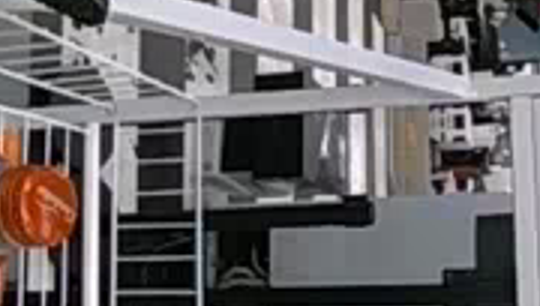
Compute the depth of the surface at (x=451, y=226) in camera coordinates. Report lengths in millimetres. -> approx. 2151 millimetres
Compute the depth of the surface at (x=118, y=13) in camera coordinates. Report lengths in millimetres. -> approx. 309 millimetres
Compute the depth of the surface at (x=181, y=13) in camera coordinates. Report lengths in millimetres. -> approx. 327 millimetres
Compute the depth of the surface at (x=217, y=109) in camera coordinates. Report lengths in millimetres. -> approx. 527 millimetres
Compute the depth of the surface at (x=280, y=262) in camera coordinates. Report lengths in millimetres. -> approx. 2346 millimetres
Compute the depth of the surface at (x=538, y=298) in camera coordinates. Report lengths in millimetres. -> approx. 426 millimetres
